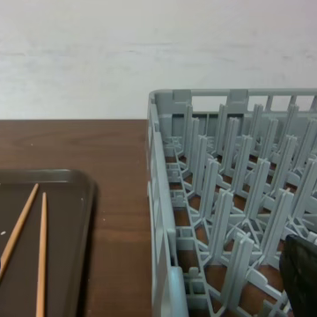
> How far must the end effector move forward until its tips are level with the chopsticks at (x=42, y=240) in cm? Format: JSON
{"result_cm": 17.6}
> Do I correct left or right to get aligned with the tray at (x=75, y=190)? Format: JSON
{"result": "left"}
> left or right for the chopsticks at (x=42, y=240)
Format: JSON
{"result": "left"}
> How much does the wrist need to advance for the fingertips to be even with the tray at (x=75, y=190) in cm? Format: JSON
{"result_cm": 27.0}
